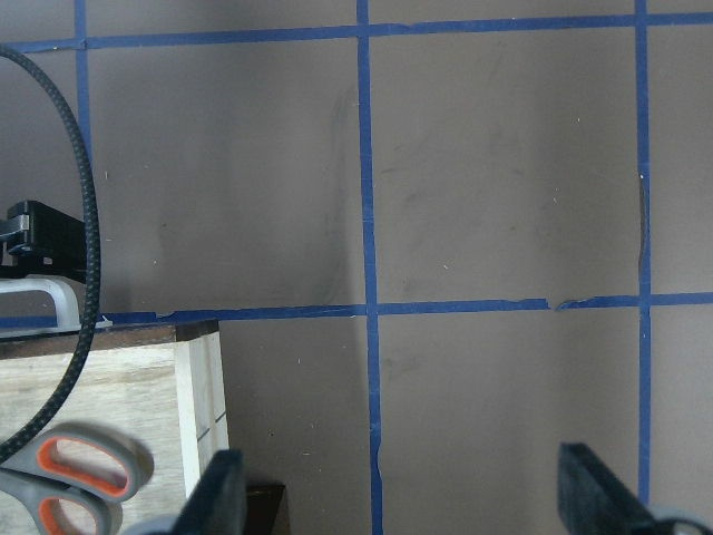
In this photo, does point (326, 117) lie less than 60 cm from the point the shot was taken from? yep
Along the viewing direction, how far away is point (267, 490)? Roughly is fine. 46 cm
Is point (168, 371) nearer than 80 cm to the camera or not? yep
i need the depth for point (528, 253)
Roughly is fine. 45 cm
So is point (500, 195) further from the camera than 18 cm, would you say? yep
Give an estimate of the distance between point (452, 144) and point (263, 66). Roughly is fine. 17 cm
How far from the camera would you say point (452, 144) is? Roughly is fine. 44 cm
